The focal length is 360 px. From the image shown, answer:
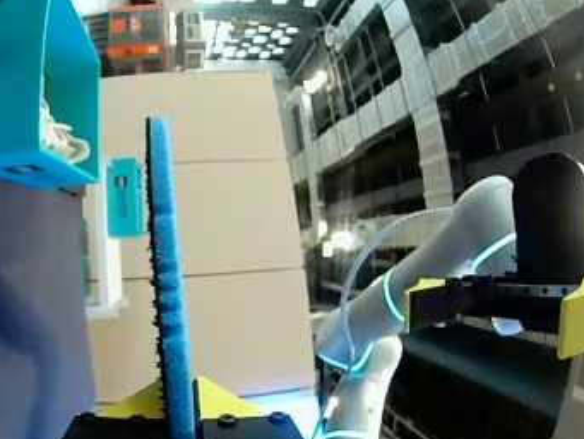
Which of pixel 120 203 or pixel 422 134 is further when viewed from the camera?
pixel 422 134

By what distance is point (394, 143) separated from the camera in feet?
20.394

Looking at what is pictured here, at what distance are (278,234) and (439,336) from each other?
3.874m

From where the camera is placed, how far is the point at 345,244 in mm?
7210

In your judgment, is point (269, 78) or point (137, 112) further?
point (269, 78)

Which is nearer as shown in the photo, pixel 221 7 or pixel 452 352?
pixel 452 352

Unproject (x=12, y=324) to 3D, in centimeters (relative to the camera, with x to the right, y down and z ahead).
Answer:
(-45.8, 17.9, 45.6)

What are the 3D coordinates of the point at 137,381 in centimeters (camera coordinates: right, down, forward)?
(-91.1, 101.7, 193.9)

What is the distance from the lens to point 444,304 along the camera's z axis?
0.191 m

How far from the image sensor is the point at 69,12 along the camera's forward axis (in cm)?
46.7

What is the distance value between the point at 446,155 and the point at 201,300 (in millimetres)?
4122

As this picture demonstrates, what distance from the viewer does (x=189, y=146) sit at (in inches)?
97.31

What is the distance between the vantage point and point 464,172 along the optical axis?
4859mm

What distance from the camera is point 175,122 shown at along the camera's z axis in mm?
2490

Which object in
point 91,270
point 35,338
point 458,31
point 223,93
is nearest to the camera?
point 35,338

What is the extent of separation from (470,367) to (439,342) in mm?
701

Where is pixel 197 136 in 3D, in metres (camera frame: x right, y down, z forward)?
(-0.660, -0.607, 2.511)

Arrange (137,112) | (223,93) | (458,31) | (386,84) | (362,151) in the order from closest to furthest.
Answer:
(137,112), (223,93), (458,31), (386,84), (362,151)

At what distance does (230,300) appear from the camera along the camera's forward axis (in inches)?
89.82

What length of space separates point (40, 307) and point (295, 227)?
2.034 meters

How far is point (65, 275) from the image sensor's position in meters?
0.781

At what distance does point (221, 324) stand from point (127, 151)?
1.365m

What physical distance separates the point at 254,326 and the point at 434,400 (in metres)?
4.070
